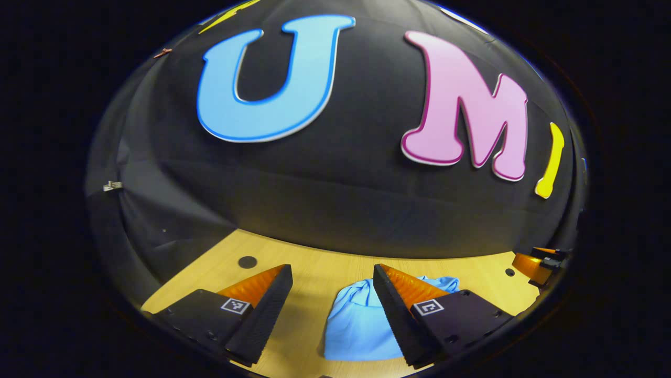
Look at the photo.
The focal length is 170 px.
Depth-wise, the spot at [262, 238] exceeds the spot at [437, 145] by 25.5cm.
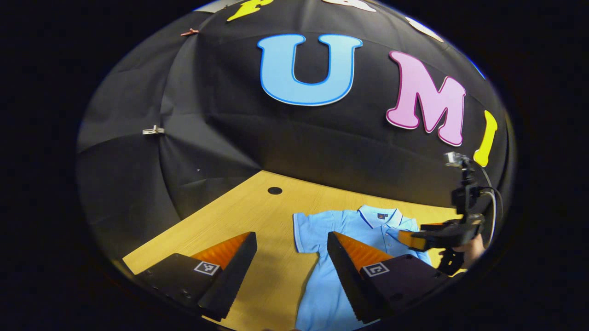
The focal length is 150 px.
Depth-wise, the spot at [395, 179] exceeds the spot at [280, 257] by 18.7cm.
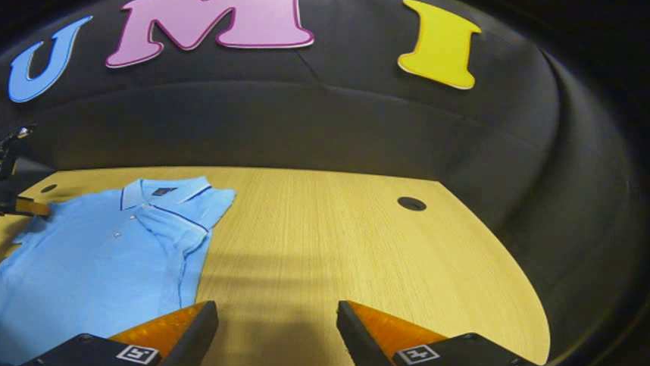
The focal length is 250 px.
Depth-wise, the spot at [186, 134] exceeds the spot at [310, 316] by 24.2cm.
